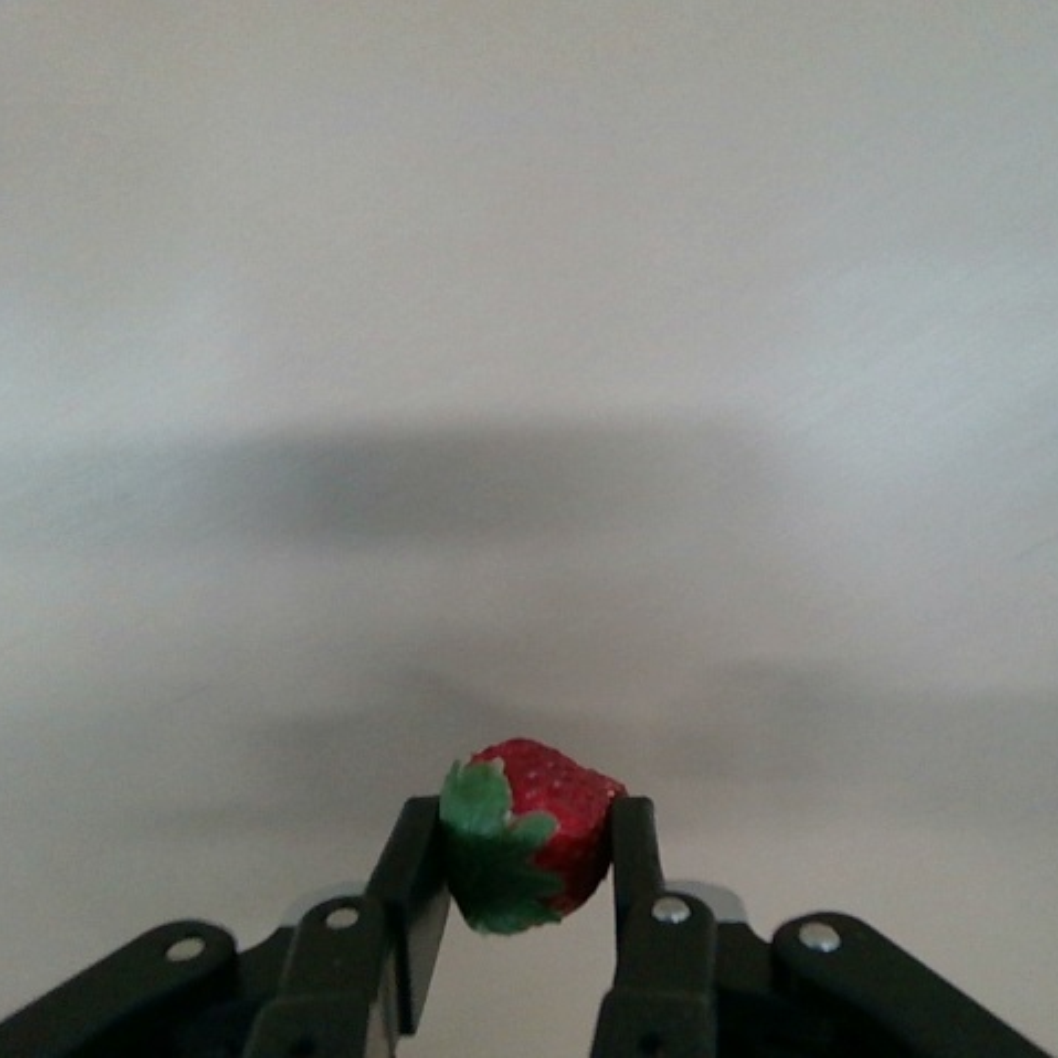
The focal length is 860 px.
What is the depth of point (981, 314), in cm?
20.4
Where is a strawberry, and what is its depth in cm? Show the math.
Position in the image: (522, 809)
Endpoints: (499, 933), (545, 745)
Size in pixels = √((545 − 499)² + (933 − 745)²) = 194 px
Real size ≈ 3.3 cm
Depth = focal length × real size / size in pixels = 860 × 3.3 / 194 = 14.6 cm
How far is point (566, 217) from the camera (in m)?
0.213
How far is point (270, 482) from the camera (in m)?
0.229
